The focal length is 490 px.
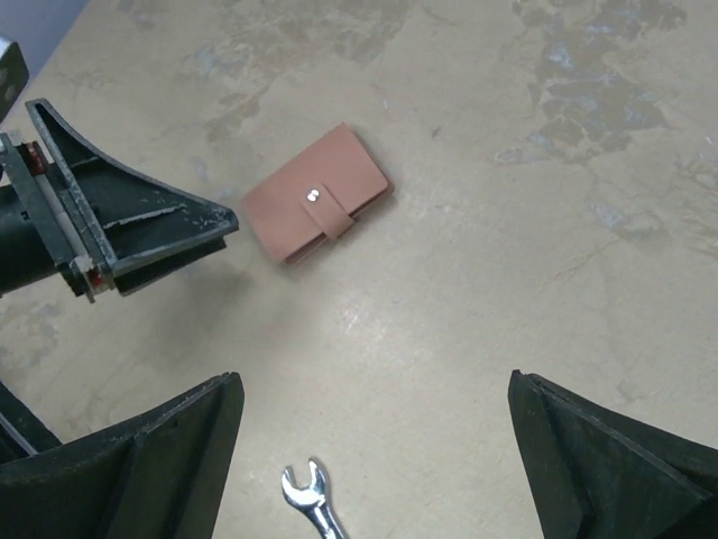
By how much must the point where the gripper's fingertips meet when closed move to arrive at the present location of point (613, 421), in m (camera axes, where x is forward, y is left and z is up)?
(-0.050, -0.047, 0.007)

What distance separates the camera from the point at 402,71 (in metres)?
0.409

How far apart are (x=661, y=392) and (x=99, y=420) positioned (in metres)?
0.420

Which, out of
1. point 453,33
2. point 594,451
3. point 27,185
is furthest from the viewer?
point 453,33

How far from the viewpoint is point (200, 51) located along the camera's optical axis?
0.499m

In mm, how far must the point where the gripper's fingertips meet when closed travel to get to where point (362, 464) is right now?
204

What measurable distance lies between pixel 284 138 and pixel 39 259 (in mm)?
217

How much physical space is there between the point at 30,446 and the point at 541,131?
49.3 cm

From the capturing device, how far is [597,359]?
0.297m

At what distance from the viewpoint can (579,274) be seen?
1.033 feet

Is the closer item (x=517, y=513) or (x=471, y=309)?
(x=517, y=513)

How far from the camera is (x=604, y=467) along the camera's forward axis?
3.36 inches

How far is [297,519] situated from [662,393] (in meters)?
0.248

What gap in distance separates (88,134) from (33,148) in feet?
0.868

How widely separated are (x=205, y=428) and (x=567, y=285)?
0.265m

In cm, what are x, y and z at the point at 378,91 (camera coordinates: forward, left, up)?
(41.2, -1.7, 15.0)

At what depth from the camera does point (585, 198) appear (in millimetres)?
328

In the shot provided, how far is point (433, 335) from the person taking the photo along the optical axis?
1.103 ft

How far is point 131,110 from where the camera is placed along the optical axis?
508 mm

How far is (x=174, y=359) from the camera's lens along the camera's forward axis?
1.321 ft

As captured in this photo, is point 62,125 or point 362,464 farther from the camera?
point 362,464

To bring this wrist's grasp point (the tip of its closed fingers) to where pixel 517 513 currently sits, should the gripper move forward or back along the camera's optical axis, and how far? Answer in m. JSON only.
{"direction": "forward", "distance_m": 0.142}

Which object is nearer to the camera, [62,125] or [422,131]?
[62,125]

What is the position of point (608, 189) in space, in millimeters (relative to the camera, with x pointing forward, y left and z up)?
(324, -171, 55)

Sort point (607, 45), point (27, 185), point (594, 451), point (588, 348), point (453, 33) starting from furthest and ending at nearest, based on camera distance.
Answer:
point (453, 33) > point (607, 45) > point (588, 348) > point (27, 185) > point (594, 451)

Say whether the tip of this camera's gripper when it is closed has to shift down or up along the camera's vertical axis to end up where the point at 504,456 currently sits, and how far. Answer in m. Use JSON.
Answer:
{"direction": "down", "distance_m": 0.079}

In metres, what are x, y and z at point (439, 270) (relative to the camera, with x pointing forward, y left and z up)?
(0.348, -0.058, 0.000)
